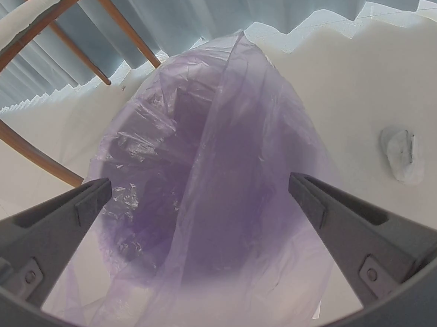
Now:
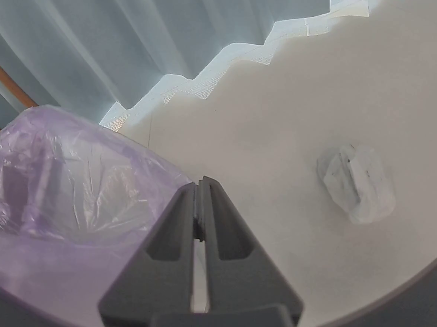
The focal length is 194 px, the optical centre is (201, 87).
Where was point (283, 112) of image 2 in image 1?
[362, 86]
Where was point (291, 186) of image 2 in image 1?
[359, 144]
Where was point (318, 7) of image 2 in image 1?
[409, 4]
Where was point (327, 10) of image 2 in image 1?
[414, 9]
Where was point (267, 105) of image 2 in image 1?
[350, 76]
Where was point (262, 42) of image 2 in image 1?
[353, 17]
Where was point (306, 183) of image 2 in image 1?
[370, 145]
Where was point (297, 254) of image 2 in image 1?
[355, 191]
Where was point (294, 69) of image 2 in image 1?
[376, 52]
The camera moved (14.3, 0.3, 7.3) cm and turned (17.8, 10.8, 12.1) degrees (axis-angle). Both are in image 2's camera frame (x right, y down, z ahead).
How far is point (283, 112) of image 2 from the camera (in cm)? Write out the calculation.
Same point in image 1: (362, 86)
Lens distortion: too large to triangulate
Depth ≈ 34.5 cm
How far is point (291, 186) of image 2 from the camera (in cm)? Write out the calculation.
Same point in image 1: (359, 144)
Lens distortion: too large to triangulate
Depth ≈ 23.9 cm
